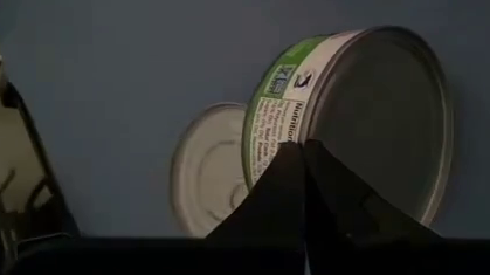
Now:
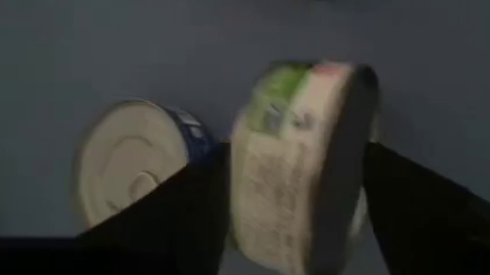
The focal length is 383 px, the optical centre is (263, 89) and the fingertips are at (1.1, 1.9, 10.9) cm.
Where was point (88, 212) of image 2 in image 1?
[188, 222]
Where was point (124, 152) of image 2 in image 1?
[218, 159]
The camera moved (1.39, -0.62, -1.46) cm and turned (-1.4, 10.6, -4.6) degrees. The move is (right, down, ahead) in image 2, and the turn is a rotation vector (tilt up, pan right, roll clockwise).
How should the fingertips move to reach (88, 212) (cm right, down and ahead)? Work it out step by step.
In image 1: (188, 222)
Lens distortion: small, but the point shifts too little to triangulate reliably
Depth: about 20.7 cm
Right of the camera: about -9.6 cm
Down from the camera: about 6.7 cm
From the fingertips = (right, down, depth) - fingertips = (-9.6, 6.7, 20.7) - (1.1, 1.9, 10.9) = (-10.7, 4.8, 9.8) cm
Is that point where the fingertips would close? no
